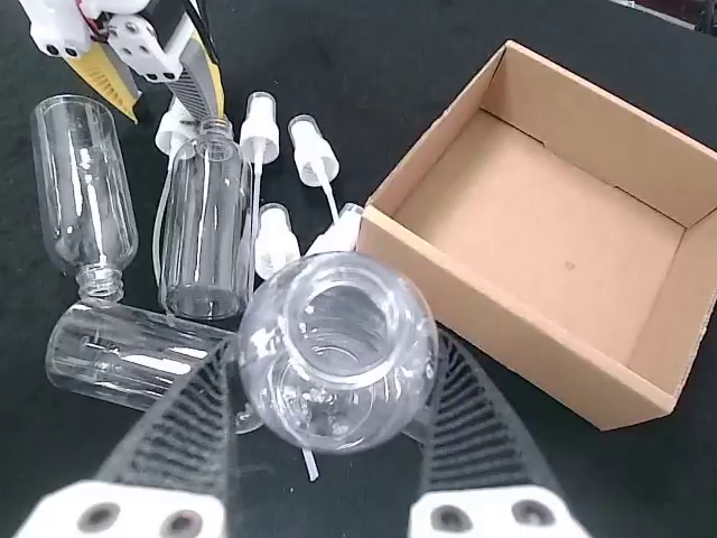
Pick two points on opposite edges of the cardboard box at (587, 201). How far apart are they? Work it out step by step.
Real size ≈ 15.2 cm
Edge pixels: (489, 353), (645, 114)
Size in pixels = √((645 - 489)² + (353 - 114)²) = 285 px
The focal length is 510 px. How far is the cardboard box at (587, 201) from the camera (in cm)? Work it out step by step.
Depth = focal length · real size / size in pixels = 510 · 15.2 / 285 = 27.2 cm
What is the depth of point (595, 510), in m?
0.236
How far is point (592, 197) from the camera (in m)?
0.304
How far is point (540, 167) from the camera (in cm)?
31.0
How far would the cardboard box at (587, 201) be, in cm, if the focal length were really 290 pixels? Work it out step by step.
Depth = focal length · real size / size in pixels = 290 · 15.2 / 285 = 15.5 cm
